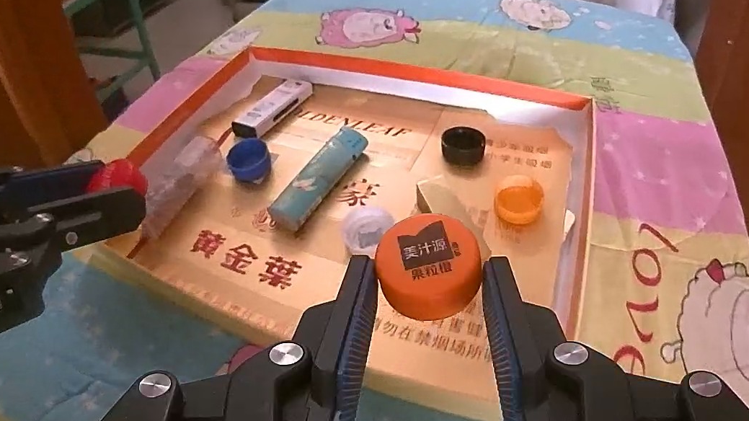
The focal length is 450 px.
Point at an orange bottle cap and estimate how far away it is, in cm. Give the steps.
Location: (519, 198)
Edges: (495, 197), (543, 202)
Size in pixels = sqrt((543 - 495)^2 + (202 - 197)^2) = 48 px
True size ≈ 2.9 cm
Depth = focal length * true size / size in pixels = 450 * 2.9 / 48 = 27.2 cm
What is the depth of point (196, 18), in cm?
214.4
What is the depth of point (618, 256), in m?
0.24
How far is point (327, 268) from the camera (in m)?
0.24
